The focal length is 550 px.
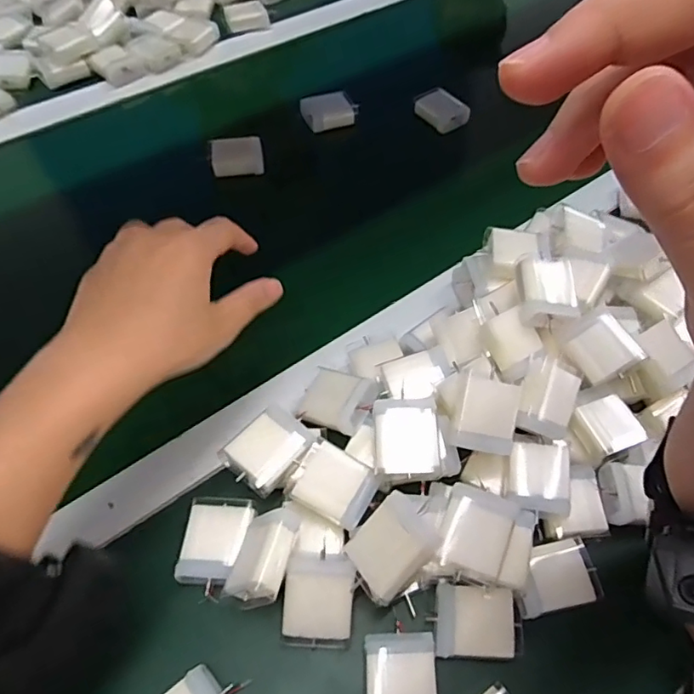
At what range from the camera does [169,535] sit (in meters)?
0.368

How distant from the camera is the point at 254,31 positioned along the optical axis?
2.408 feet

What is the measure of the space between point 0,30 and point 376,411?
672 mm

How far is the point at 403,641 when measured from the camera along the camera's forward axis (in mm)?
305

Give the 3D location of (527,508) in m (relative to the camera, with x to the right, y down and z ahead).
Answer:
(0.117, 0.106, 0.333)

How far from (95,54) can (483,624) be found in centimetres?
70.6

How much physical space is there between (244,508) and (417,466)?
11.7cm

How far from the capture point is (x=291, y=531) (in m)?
0.319

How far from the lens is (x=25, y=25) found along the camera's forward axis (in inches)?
27.83

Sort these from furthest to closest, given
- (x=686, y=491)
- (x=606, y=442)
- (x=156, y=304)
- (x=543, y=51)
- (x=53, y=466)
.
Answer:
(x=606, y=442), (x=156, y=304), (x=53, y=466), (x=686, y=491), (x=543, y=51)

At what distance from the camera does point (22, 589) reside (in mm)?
237

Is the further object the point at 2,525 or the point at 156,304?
the point at 156,304

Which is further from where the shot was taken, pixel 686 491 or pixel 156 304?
pixel 156 304

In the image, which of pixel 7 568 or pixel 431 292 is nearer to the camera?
pixel 7 568

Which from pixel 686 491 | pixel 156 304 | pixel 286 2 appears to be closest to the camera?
pixel 686 491

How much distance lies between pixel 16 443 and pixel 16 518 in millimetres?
31

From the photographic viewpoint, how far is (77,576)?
0.877 feet

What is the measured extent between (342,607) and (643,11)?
0.306m

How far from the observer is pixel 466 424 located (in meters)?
0.339

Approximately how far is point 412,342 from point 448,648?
21.9 cm

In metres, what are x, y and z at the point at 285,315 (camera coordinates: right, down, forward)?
(-0.118, -0.054, 1.137)

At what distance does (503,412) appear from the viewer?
346 millimetres

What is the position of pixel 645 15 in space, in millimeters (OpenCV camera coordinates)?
(59, -64, 109)
